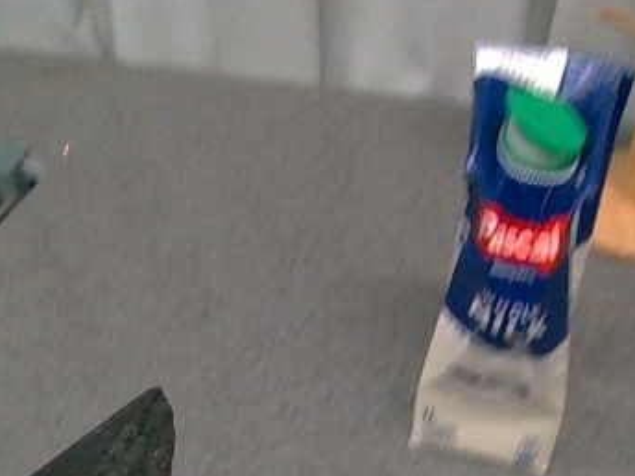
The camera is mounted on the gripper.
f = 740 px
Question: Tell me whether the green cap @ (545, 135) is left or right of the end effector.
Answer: Should be right.

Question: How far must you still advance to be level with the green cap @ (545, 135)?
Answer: 0.181 m along the approach axis.

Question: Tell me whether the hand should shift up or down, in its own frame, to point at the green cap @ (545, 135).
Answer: You'd move down.

